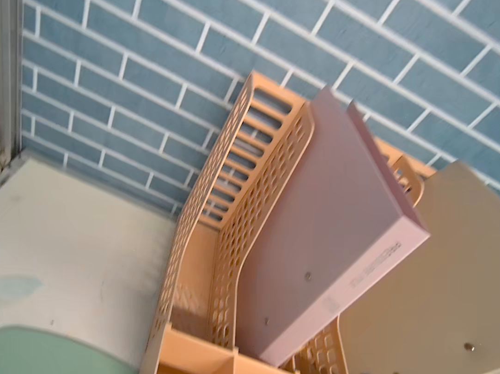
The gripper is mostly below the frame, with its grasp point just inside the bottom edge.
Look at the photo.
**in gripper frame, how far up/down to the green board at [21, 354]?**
Down: 22.2 cm.

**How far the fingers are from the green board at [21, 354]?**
Approx. 34.9 cm.

